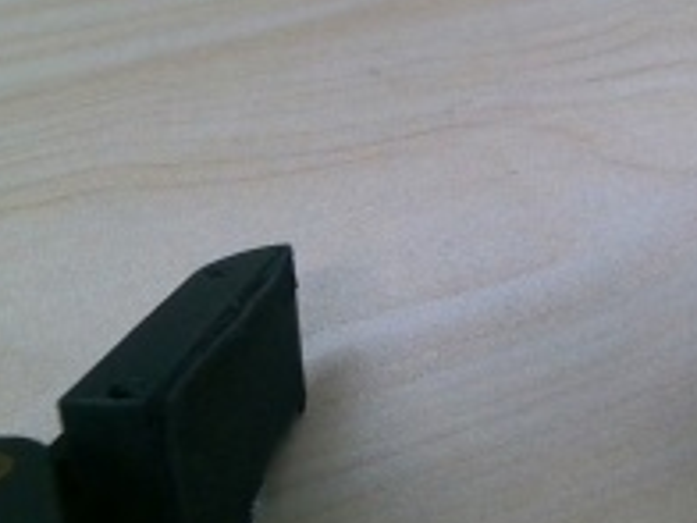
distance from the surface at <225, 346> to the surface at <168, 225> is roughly 5.4 centimetres
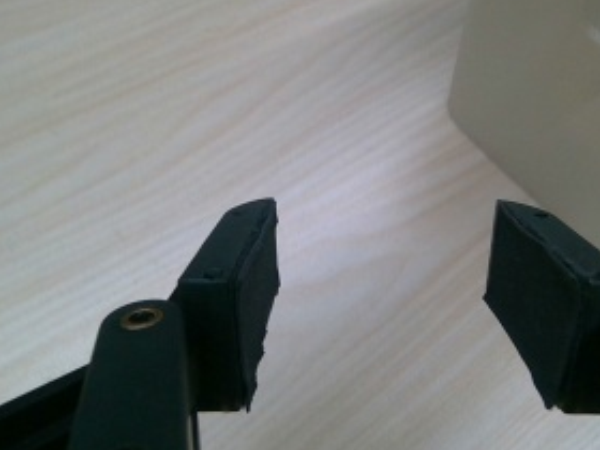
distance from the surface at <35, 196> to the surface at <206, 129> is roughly 8.6 centimetres
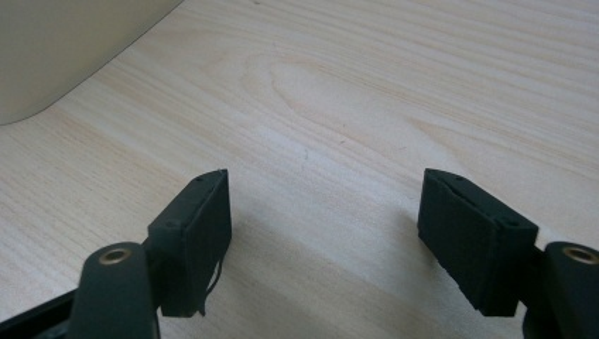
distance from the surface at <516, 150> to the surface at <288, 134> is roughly 11.9 centimetres
